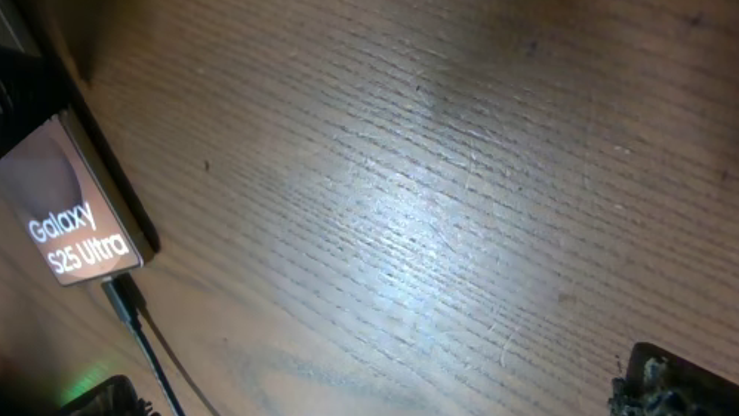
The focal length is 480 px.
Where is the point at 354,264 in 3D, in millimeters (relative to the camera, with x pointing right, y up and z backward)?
(-6, -22, -185)

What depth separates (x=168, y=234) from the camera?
0.714 feet

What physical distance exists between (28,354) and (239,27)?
28.8 cm

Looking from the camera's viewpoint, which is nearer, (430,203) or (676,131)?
(676,131)

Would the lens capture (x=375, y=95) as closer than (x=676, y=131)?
No

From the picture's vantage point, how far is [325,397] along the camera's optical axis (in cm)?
22.2

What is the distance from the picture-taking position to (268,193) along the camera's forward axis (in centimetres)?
18.6

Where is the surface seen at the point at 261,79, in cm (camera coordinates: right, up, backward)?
(-3.8, 4.5, -16.8)

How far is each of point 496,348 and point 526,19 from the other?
4.41 inches

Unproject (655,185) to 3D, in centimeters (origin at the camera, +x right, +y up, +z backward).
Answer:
(8.0, 0.6, -13.5)

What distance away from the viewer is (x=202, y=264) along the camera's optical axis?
217 mm

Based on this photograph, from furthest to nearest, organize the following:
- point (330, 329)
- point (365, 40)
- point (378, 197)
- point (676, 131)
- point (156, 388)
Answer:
point (156, 388), point (330, 329), point (378, 197), point (365, 40), point (676, 131)

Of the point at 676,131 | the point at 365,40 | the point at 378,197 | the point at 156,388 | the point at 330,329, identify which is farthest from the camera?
the point at 156,388

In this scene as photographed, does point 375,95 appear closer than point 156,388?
Yes

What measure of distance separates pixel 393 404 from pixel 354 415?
0.023 m

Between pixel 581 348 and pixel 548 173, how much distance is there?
0.064 m

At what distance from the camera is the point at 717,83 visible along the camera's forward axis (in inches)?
4.77

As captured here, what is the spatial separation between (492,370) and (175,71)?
0.539 ft

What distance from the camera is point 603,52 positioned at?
0.419 feet

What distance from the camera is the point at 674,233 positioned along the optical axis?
0.453ft

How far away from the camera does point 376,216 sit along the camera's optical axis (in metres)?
0.173

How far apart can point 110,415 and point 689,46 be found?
15.2 cm

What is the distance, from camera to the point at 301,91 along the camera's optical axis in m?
0.164
